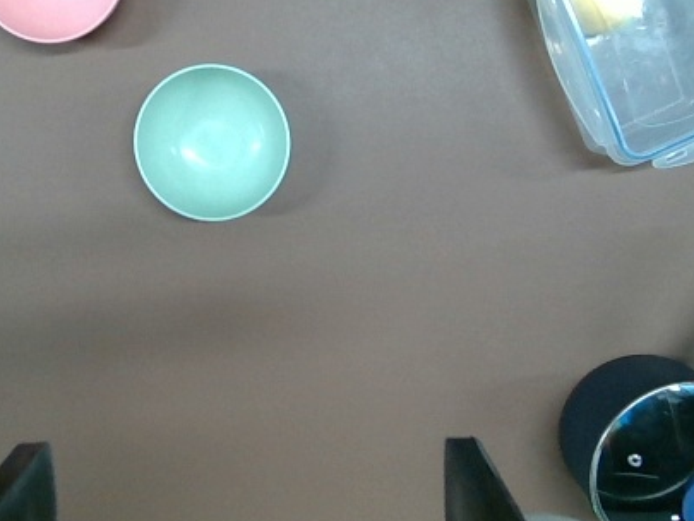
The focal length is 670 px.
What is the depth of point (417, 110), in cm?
61.9
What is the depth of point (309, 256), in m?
0.639
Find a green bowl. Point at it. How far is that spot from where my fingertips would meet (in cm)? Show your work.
Where the fingertips would meet: pixel (251, 448), depth ≈ 16.4 cm
Green bowl: pixel (213, 134), depth ≈ 61.7 cm
Ahead = object depth − fingertip depth = 61.7 − 16.4 = 45.3 cm
Right of the fingertips ≈ -6.6 cm
Down from the fingertips ≈ -12.7 cm
Total distance = √(ahead² + right² + down²) = √(45.3² + (-6.6)² + (-12.7)²) = 47.5 cm
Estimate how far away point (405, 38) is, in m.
0.610
